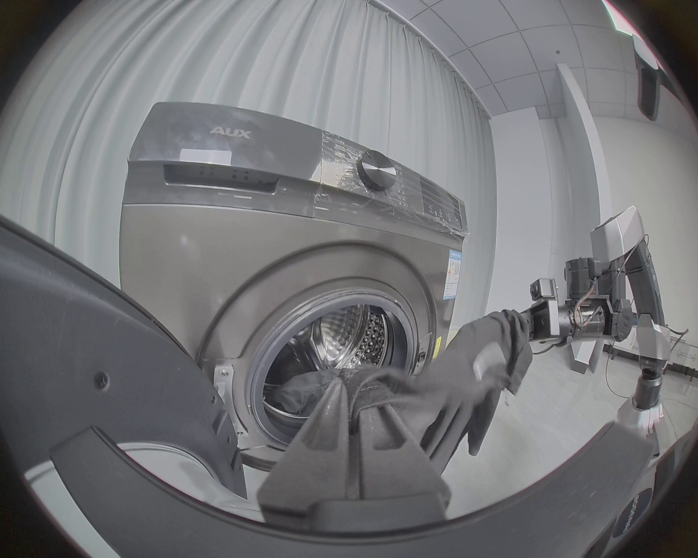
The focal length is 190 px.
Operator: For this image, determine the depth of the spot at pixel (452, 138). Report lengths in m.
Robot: 1.262 m
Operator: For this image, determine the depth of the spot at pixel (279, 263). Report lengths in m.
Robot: 0.209 m
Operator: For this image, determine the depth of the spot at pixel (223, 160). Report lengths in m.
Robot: 0.143 m
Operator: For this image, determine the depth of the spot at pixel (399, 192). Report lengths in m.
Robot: 0.267 m
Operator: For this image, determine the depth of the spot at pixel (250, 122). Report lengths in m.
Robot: 0.155 m
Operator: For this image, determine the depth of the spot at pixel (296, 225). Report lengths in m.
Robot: 0.203 m
